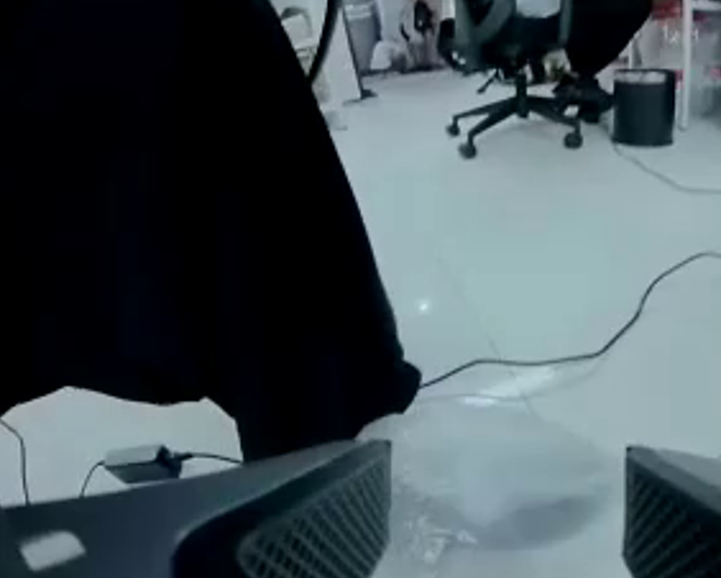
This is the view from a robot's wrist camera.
Tell me the distance from the viewpoint to the bag located at <484, 520>.
343 millimetres
Tell me the distance from the viewpoint to point <599, 533>.
282 millimetres
Tell me the distance from the viewpoint to point <167, 430>.
660 millimetres
Tell me the distance from the viewpoint to point <458, 556>.
332 millimetres
Tell me the distance from the viewpoint to point <589, 569>.
264 millimetres
Tell me the distance from the viewpoint to point <699, 410>.
321 millimetres
Estimate the camera's range to point <714, 134>.
935 millimetres
What is the distance between the camera and point <525, 19>?
1025 millimetres
